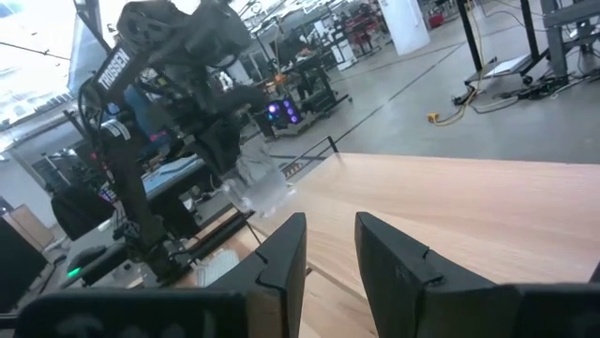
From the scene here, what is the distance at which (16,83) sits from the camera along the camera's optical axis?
151.80 inches

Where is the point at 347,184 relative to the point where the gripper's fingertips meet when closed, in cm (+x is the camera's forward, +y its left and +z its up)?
(30.8, -5.3, 0.0)

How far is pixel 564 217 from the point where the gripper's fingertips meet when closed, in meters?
0.201

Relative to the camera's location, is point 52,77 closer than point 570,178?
No

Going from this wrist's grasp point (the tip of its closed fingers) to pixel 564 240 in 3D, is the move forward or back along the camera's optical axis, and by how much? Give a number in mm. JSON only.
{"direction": "forward", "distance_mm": 87}

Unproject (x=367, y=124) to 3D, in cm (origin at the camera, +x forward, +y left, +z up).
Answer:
(390.0, -85.4, 59.2)

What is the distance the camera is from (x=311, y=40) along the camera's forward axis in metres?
5.014

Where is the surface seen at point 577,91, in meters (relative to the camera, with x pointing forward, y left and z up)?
(2.268, -2.077, 0.594)

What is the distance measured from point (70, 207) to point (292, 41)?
3790 millimetres

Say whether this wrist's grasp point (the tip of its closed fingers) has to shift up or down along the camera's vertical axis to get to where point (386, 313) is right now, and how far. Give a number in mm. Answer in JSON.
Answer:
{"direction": "down", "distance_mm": 18}

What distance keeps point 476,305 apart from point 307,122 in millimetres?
5004

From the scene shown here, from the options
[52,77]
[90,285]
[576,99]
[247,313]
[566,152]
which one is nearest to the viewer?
[247,313]

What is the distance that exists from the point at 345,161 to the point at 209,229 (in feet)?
1.844

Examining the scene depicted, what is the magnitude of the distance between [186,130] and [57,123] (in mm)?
4892

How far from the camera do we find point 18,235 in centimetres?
432.8

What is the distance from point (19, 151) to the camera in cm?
404.1

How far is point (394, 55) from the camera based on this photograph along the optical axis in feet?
18.412

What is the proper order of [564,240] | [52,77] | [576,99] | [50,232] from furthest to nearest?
[50,232]
[52,77]
[576,99]
[564,240]

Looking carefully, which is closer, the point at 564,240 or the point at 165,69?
the point at 564,240

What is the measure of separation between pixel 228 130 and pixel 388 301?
35.9 centimetres

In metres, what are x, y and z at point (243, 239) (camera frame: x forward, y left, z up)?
(0.762, 0.144, -0.172)

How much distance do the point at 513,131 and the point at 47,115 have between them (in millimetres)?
5299

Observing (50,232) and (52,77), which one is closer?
(52,77)

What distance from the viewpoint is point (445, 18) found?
216.65 inches

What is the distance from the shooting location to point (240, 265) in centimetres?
6.7

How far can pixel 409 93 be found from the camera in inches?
161.57

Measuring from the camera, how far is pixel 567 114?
6.859ft
